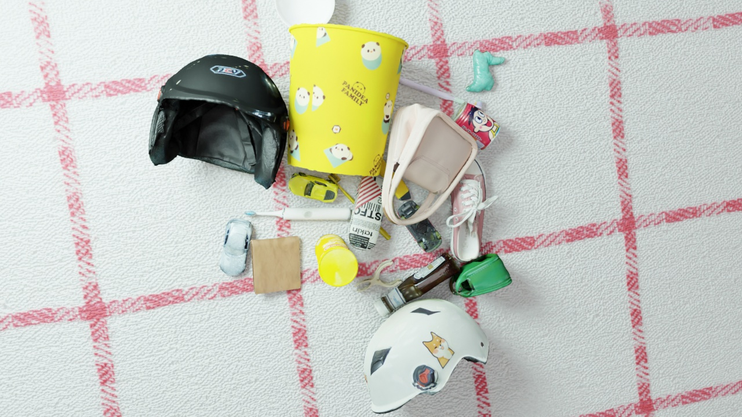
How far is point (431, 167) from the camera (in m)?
1.016
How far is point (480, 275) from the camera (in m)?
1.094
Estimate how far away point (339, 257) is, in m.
1.005
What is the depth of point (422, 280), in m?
1.114
